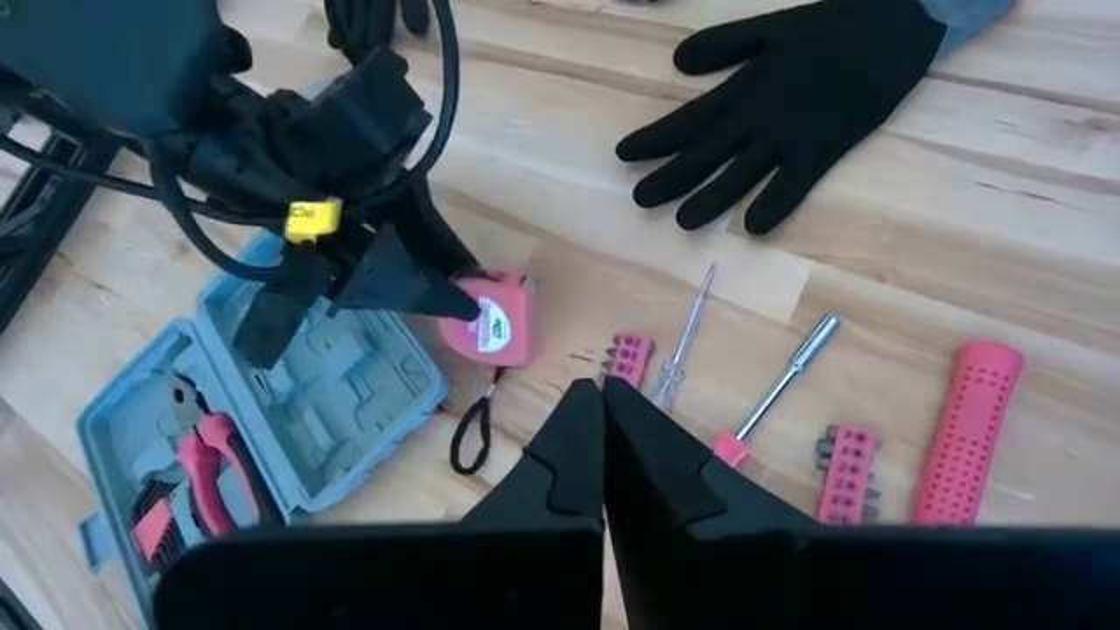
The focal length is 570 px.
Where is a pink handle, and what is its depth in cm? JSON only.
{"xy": [989, 361], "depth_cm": 26.3}
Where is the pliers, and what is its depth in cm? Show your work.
Position in the image: (212, 443)
Opposite edges: (184, 470), (242, 441)
Size in pixels = sqrt((242 - 184)^2 + (470 - 441)^2) = 65 px
Real size ≈ 4.6 cm
Distance = focal length * real size / size in pixels = 570 * 4.6 / 65 = 40.3 cm
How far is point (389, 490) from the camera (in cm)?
35.6
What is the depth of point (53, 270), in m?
0.531
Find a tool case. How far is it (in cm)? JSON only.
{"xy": [324, 412], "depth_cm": 36.9}
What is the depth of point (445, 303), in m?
0.305
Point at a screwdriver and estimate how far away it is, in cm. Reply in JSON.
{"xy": [671, 377], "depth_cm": 32.0}
